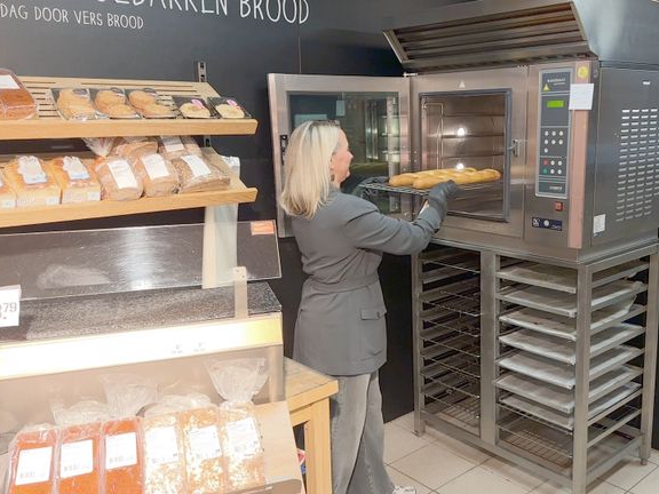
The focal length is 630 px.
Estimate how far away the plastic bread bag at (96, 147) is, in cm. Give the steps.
Endpoints: (82, 139), (115, 139)
True size ≈ 10.1 cm
Apparent size = 115 - 82 = 33 px
Depth = focal length · true size / apparent size = 630 · 10.1 / 33 = 192.8 cm
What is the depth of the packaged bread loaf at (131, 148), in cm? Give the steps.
Endpoints: (112, 148), (158, 147)
True size ≈ 14.2 cm
Apparent size = √((158 - 112)² + (148 - 147)²) = 46 px
Depth = focal length · true size / apparent size = 630 · 14.2 / 46 = 194.5 cm
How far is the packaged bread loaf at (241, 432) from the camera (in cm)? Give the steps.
Endpoints: (235, 359), (253, 487)
True size ≈ 27.7 cm
Apparent size = √((253 - 235)² + (487 - 359)²) = 129 px
Depth = focal length · true size / apparent size = 630 · 27.7 / 129 = 135.3 cm
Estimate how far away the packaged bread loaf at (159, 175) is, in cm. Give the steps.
Endpoints: (157, 153), (157, 196)
True size ≈ 13.0 cm
Apparent size = 196 - 153 = 43 px
Depth = focal length · true size / apparent size = 630 · 13.0 / 43 = 190.5 cm
